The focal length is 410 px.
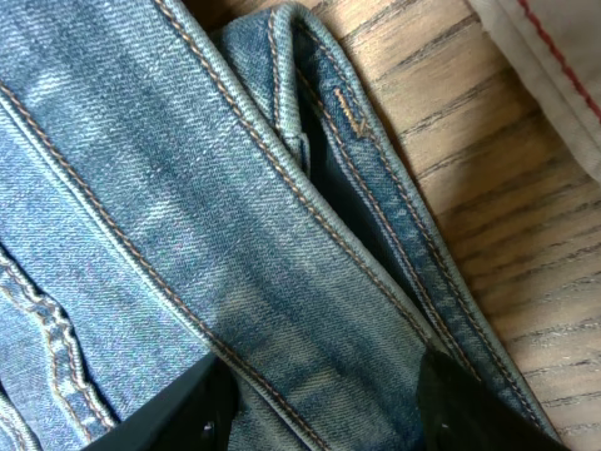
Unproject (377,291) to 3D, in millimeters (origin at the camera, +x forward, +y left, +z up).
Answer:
(88, -17, -14)

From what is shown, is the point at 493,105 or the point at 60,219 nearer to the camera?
the point at 493,105

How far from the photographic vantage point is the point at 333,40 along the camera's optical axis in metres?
0.078

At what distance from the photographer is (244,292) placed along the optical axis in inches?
3.57

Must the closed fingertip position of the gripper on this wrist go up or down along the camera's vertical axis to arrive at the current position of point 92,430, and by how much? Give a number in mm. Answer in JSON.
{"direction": "down", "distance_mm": 26}

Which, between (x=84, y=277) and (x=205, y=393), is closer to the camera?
(x=205, y=393)

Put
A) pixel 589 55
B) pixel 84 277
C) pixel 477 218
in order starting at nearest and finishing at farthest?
pixel 589 55 < pixel 477 218 < pixel 84 277

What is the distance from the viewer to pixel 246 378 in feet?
0.315

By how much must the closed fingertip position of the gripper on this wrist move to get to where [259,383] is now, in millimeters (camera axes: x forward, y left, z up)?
(1, 15, -3)

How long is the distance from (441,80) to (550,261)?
0.142 ft

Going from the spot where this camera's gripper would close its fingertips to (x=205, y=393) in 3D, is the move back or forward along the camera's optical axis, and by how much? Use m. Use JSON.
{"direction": "back", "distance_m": 0.018}

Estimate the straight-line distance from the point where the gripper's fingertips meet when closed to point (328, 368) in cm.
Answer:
0.1

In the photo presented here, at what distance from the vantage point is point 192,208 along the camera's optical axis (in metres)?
0.088

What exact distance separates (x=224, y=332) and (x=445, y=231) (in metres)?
0.054

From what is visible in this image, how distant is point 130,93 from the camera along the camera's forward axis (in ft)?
0.270

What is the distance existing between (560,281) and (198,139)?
0.080 meters

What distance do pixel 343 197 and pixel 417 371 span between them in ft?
0.144

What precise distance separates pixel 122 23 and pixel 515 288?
0.095 m

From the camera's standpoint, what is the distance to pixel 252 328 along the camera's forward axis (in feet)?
0.304

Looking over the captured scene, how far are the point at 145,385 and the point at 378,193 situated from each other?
8.0cm

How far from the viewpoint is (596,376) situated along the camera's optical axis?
0.279 ft

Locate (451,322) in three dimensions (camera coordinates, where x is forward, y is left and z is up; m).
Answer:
(0.089, -0.034, -0.022)

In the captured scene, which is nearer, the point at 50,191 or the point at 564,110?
the point at 564,110

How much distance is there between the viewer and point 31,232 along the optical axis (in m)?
0.102

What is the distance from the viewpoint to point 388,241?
87 mm

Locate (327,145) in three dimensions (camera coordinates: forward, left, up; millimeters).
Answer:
(84, -6, 16)

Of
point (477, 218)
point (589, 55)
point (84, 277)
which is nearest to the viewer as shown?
point (589, 55)
